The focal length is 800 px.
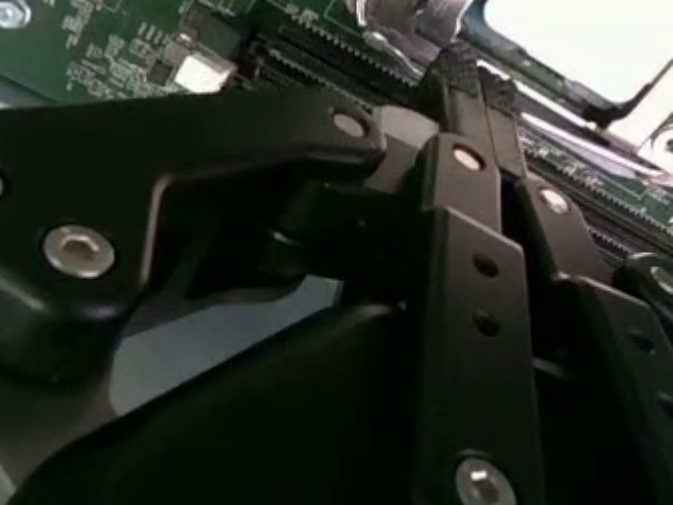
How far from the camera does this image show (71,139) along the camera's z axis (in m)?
0.085

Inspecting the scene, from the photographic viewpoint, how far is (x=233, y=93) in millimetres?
105

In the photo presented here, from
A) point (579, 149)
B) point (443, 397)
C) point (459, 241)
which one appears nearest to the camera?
point (443, 397)

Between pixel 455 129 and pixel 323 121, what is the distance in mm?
29

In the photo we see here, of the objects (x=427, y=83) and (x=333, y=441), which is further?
(x=427, y=83)

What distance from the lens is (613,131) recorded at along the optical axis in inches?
6.49

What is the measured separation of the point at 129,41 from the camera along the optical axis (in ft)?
0.553

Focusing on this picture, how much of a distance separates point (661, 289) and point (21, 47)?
0.138 metres

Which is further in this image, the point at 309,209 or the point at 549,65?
the point at 549,65

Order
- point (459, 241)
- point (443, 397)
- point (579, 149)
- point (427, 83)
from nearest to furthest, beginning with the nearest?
point (443, 397), point (459, 241), point (427, 83), point (579, 149)

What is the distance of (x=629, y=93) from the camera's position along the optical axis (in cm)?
15.8

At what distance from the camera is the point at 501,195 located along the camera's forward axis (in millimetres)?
121

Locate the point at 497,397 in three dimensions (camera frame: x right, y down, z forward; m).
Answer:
(0.015, 0.013, 0.074)

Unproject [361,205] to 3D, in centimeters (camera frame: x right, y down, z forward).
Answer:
(0.3, -0.6, 10.8)

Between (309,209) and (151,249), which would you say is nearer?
(151,249)

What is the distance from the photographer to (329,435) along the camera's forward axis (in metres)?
0.073

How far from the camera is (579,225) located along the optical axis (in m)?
0.119

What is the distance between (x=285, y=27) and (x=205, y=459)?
0.112 metres

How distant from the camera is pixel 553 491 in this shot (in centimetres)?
7.7

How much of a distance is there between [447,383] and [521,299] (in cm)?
2.0

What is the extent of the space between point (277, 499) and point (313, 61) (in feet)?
0.375

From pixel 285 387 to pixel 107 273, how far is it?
0.75 inches

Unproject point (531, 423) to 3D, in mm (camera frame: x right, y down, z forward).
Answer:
(18, 15, 72)
